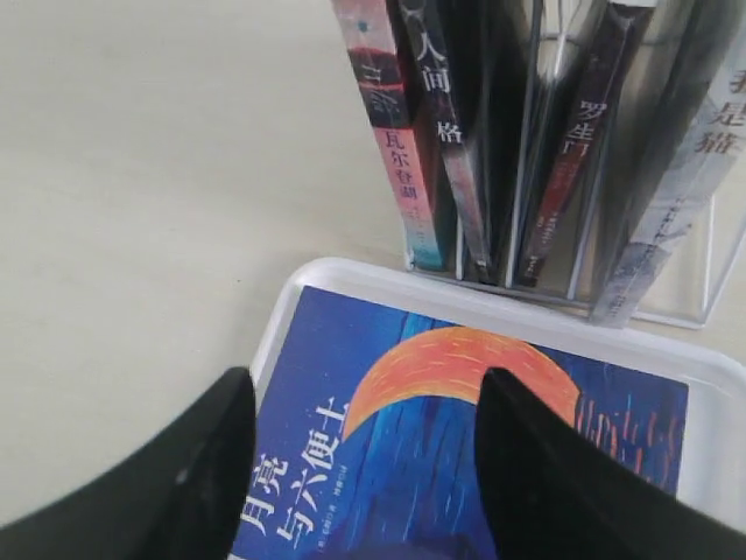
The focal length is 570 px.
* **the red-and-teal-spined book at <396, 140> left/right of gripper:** right
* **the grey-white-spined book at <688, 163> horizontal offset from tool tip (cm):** right 10.0
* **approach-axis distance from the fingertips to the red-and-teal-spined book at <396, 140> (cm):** 12.8
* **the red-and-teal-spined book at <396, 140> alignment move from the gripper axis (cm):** right 1.2 / up 3.5
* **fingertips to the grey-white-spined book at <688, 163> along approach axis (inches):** 3.0
